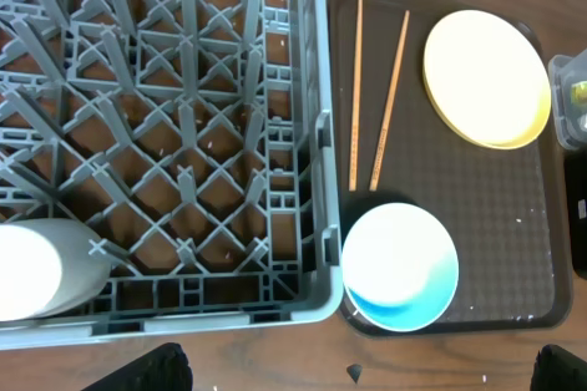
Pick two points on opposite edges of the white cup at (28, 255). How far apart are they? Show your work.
Actual span: about 5.9 cm
Endpoints: (24, 220), (36, 317)
Span in pixels = sqrt((36 - 24)^2 + (317 - 220)^2) = 98 px
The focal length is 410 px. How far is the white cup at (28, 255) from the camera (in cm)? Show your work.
Distance from the camera = focal length * actual span / span in pixels = 410 * 5.9 / 98 = 24.7 cm
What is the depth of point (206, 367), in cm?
35.2
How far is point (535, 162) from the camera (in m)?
0.519
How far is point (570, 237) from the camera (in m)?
0.515
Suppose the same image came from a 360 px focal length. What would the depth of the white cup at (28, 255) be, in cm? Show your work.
Distance from the camera = focal length * actual span / span in pixels = 360 * 5.9 / 98 = 21.7 cm
